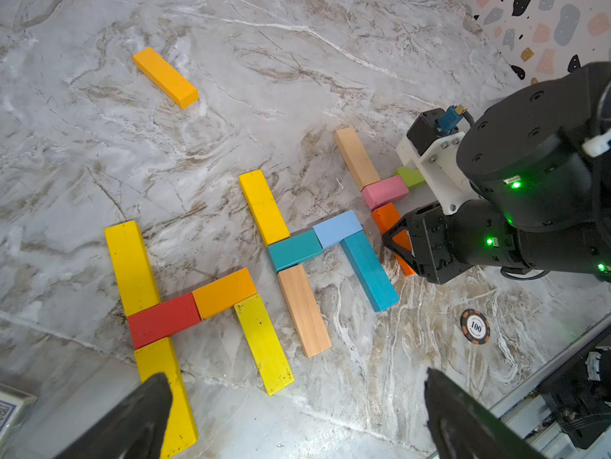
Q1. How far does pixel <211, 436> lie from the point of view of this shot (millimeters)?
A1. 229

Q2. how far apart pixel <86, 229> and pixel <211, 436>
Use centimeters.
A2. 23.5

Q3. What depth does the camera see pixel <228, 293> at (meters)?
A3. 0.263

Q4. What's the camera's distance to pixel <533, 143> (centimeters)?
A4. 13.5

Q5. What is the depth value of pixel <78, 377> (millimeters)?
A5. 221

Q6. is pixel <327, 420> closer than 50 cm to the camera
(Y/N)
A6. Y

